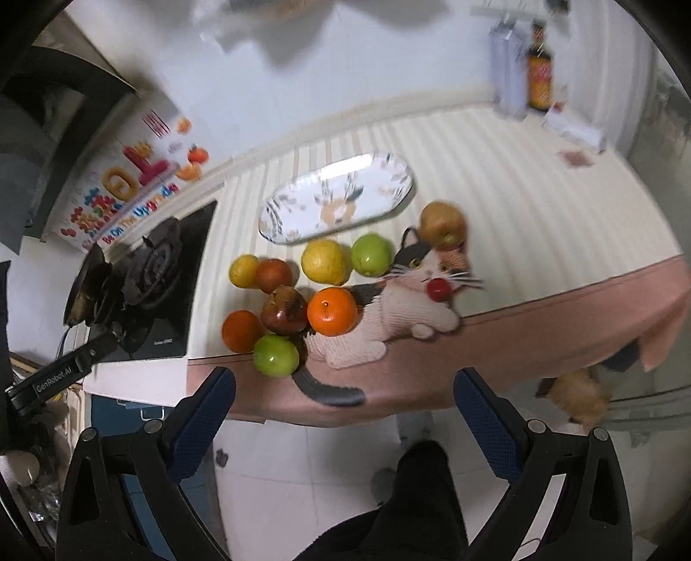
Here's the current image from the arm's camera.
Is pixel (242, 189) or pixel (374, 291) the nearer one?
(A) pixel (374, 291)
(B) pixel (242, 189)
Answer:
(A)
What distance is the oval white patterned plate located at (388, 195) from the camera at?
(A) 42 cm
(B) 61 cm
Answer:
(A)
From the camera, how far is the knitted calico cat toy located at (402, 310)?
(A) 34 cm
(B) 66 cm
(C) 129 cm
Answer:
(A)
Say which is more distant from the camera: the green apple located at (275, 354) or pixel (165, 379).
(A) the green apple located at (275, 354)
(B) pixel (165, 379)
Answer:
(B)
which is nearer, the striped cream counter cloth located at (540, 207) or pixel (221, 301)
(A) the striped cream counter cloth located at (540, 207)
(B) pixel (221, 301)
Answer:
(A)
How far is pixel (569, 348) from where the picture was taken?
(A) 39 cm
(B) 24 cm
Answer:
(B)
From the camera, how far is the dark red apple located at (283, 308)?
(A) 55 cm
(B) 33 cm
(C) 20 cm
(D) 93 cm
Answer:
(B)
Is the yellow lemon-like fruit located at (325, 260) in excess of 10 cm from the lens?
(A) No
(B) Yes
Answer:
(B)
